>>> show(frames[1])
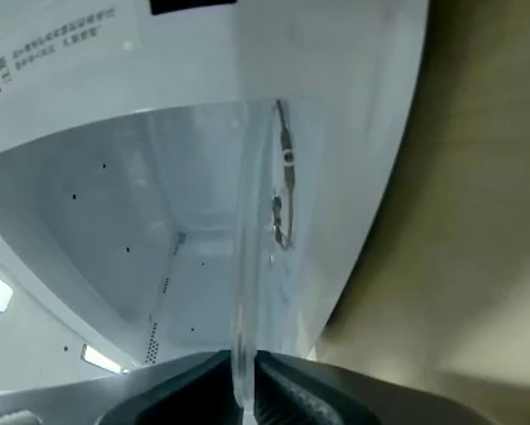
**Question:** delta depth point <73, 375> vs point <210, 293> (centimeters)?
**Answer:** 148.3 centimeters

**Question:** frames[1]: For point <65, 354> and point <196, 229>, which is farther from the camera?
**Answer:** point <65, 354>

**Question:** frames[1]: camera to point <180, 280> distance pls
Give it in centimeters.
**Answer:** 33.6 centimeters

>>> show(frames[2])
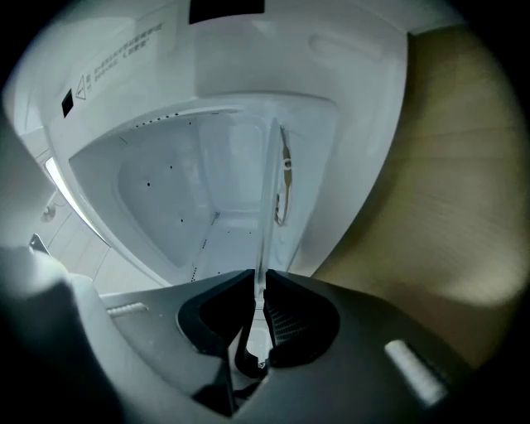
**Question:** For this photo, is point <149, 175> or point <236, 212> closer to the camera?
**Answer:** point <149, 175>

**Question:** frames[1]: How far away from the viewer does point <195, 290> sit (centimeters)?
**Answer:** 32.8 centimeters

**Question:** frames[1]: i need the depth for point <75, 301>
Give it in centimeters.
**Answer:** 16.5 centimeters

